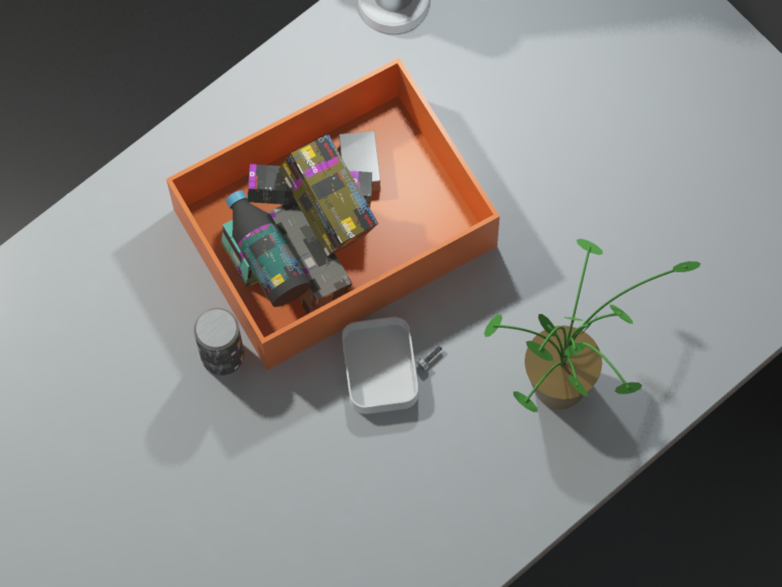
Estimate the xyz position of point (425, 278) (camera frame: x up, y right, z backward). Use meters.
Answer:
(0.023, 0.052, -3.635)

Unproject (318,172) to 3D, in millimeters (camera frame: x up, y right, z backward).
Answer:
(175, -104, -3501)

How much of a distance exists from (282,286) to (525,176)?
454 mm

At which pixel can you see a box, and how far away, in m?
[361,154], 3.693 m

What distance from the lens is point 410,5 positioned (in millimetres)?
3788

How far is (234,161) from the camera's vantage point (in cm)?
365.7

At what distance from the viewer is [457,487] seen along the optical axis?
354.9 cm

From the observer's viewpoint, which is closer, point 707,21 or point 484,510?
point 484,510

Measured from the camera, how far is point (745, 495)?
448.9 centimetres

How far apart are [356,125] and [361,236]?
0.886 ft

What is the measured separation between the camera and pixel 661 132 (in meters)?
3.745

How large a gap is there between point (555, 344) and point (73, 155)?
1.541 meters

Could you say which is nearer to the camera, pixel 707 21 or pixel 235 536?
pixel 235 536

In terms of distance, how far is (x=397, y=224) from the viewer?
3.693m

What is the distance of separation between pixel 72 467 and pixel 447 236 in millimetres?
664

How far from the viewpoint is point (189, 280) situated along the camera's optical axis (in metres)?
3.668

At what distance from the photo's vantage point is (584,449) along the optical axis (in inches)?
140.44

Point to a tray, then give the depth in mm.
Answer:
(380,365), 3614 mm
